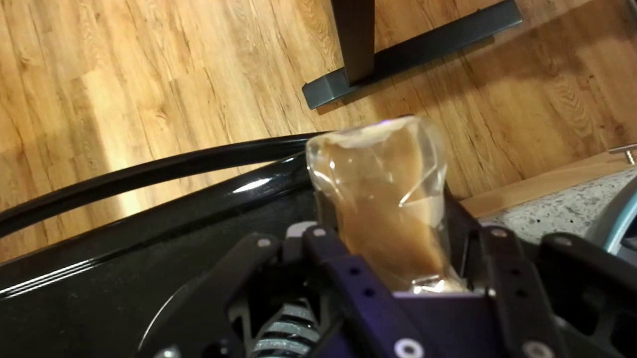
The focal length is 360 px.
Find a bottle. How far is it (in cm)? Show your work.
Location: (383, 199)
Edges: (322, 222), (444, 202)
Apparent span = √((444 - 322)² + (222 - 202)²) = 124 px
True span ≈ 5.3 cm
Depth = focal length × true span / apparent span = 360 × 5.3 / 124 = 15.4 cm
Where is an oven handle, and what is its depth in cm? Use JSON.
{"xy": [150, 164], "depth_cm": 37.2}
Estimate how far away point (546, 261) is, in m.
0.118
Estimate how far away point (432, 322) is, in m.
0.087
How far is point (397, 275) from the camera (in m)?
0.153
